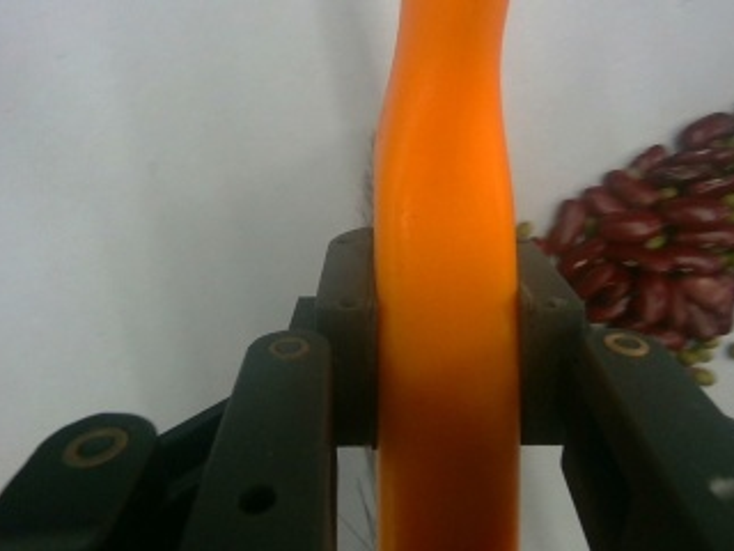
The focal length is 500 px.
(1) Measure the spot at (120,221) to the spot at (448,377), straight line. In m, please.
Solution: 0.124 metres.
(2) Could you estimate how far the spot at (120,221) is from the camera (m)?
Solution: 0.156 metres.
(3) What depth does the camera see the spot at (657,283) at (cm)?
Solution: 13.1 centimetres.
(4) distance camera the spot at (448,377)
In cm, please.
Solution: 7.4 centimetres.
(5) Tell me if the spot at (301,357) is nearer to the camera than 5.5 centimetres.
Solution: No.
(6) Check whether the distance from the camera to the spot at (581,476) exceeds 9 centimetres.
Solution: No.
